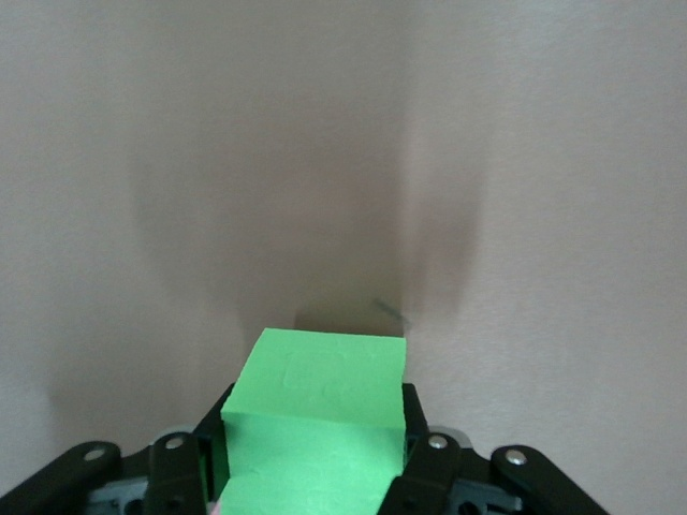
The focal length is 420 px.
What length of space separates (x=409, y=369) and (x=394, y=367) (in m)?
0.04

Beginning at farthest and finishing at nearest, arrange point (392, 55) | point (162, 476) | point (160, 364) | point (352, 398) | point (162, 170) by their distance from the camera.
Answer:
1. point (160, 364)
2. point (162, 170)
3. point (392, 55)
4. point (352, 398)
5. point (162, 476)

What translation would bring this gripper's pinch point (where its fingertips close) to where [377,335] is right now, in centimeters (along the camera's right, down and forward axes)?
(2.4, -3.0, 1.8)

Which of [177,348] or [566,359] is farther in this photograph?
[177,348]

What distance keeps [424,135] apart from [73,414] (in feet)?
0.74

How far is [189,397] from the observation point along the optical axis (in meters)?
0.20

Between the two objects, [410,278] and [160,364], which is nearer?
[410,278]

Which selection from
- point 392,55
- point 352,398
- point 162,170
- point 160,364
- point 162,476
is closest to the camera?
point 162,476

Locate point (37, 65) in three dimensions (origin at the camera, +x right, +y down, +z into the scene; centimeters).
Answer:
(-13.6, -8.6, 18.2)

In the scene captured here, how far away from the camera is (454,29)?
0.500ft

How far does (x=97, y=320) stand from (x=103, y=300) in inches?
0.45

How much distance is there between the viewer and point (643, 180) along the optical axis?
0.15m

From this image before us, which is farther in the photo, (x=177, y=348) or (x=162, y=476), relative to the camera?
(x=177, y=348)

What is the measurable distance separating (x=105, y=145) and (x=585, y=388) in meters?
0.23

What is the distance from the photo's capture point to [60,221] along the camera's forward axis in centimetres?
19.6

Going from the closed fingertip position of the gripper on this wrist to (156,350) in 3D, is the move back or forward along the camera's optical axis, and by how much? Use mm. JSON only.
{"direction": "forward", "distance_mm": 38}

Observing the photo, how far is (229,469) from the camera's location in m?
0.13

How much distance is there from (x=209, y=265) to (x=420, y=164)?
0.335 feet

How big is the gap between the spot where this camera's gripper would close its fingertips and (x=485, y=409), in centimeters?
7.3

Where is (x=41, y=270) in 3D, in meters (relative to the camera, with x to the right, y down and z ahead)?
(-0.151, 0.004, 0.203)

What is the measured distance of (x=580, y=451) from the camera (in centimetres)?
17.9

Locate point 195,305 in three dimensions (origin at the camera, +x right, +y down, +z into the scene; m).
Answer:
(-0.070, 0.020, 0.193)

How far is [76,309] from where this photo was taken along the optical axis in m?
0.20

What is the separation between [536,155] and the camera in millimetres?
157

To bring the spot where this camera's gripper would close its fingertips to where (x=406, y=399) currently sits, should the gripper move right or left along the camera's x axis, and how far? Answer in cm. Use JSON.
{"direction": "right", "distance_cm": 3.1}

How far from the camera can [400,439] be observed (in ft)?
0.40

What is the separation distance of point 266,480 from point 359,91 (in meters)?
0.14
